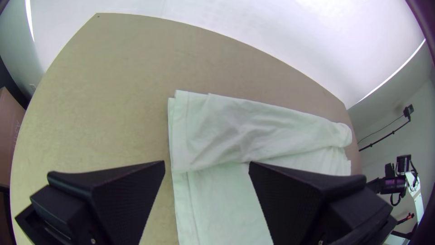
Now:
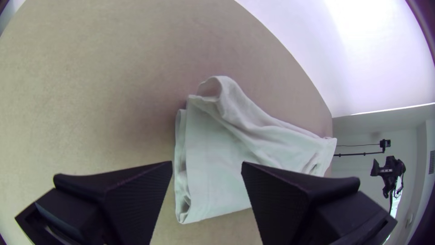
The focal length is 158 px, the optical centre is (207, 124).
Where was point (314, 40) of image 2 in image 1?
[286, 37]
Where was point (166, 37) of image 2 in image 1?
[157, 64]
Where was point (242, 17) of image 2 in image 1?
[214, 41]
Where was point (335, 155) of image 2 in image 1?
[367, 146]
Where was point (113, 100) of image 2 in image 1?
[129, 98]
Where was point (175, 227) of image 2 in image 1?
[171, 185]
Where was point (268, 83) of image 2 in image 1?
[246, 80]
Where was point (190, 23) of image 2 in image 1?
[172, 53]
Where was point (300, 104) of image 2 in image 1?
[291, 93]
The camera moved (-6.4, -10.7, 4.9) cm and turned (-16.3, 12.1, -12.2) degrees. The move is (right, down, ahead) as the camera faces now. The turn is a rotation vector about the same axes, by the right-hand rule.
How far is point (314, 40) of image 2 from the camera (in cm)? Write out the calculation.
In image 1: (286, 37)
Lens distortion: too large to triangulate
Estimated depth ≈ 32.7 cm
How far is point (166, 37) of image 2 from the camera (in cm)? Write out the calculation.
In image 1: (157, 64)
Lens distortion: too large to triangulate
Estimated depth ≈ 15.6 cm
